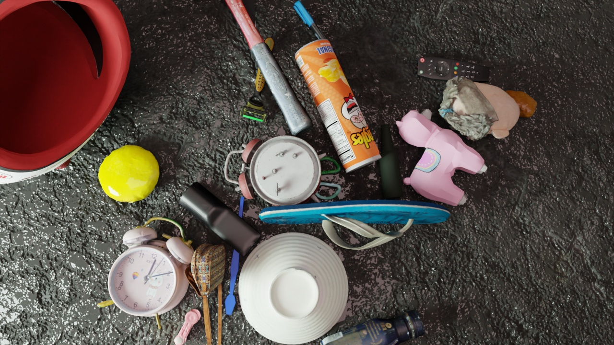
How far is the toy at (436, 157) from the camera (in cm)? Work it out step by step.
Opposite edges: (409, 111), (481, 173)
True span ≈ 15.4 cm
Span in the image = √((481 − 409)² + (173 − 111)²) = 95 px
Focal length ≈ 440 px
Depth = focal length × true span ÷ span in the image = 440 × 15.4 ÷ 95 = 71.3 cm
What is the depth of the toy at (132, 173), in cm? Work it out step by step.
Opposite edges: (98, 173), (159, 173)
True span ≈ 9.8 cm
Span in the image = 159 − 98 = 61 px
Depth = focal length × true span ÷ span in the image = 440 × 9.8 ÷ 61 = 70.7 cm
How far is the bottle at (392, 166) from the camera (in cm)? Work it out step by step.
Opposite edges: (385, 124), (393, 198)
True span ≈ 12.4 cm
Span in the image = √((393 − 385)² + (198 − 124)²) = 74 px
Depth = focal length × true span ÷ span in the image = 440 × 12.4 ÷ 74 = 73.7 cm
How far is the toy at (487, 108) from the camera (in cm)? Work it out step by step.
Opposite edges: (443, 90), (533, 113)
True span ≈ 15.2 cm
Span in the image = √((533 − 443)² + (113 − 90)²) = 93 px
Depth = focal length × true span ÷ span in the image = 440 × 15.2 ÷ 93 = 71.9 cm
